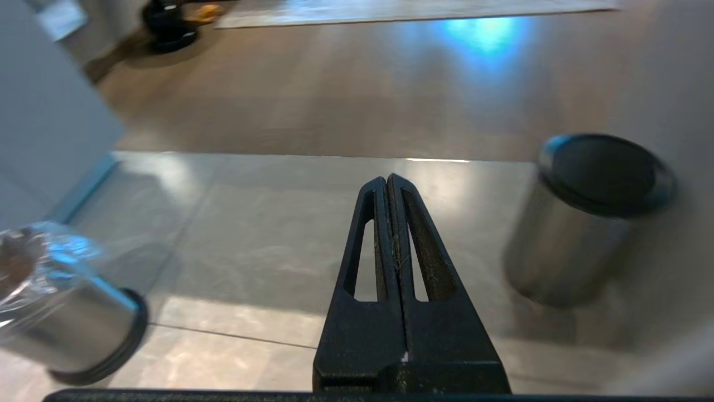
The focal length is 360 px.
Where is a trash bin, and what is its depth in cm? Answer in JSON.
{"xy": [603, 186], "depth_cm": 57.5}
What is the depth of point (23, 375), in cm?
78.1
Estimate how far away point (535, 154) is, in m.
1.059
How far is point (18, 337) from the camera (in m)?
0.581
